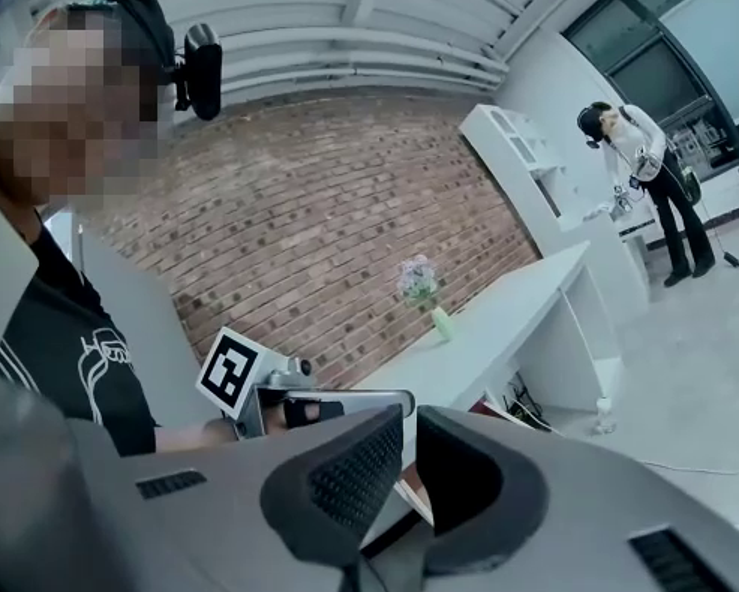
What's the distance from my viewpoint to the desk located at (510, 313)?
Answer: Around 67.3 centimeters.
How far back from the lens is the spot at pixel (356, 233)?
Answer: Around 119.0 centimeters.
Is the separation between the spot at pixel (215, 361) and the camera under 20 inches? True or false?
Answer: True.
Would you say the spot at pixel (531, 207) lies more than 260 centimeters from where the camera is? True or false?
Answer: False.
